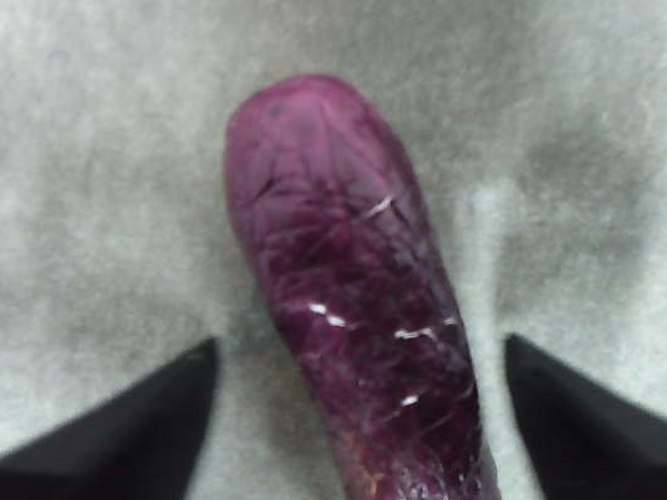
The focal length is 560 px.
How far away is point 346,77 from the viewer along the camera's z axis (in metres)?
0.14

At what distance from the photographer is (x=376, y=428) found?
0.11 meters

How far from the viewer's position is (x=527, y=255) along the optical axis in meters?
0.15

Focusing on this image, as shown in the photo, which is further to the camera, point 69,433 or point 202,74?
point 202,74

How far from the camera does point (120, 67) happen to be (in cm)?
13.8

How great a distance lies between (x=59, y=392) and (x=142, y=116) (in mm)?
70

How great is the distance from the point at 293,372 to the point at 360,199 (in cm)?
6.1

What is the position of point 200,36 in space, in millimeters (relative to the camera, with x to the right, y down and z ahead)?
(-32, -52, 139)

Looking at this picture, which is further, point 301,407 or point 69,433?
point 301,407

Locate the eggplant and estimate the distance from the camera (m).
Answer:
[352,315], 0.106 m

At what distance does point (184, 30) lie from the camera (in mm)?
138

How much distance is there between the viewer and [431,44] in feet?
0.47

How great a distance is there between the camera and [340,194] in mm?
106

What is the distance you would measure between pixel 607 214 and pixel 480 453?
0.250 feet

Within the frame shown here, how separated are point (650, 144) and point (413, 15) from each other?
73 mm

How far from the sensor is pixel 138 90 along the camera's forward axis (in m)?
0.14

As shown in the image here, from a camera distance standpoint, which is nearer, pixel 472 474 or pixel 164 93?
pixel 472 474

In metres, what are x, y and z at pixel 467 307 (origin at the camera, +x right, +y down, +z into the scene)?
(0.036, 0.015, 0.149)
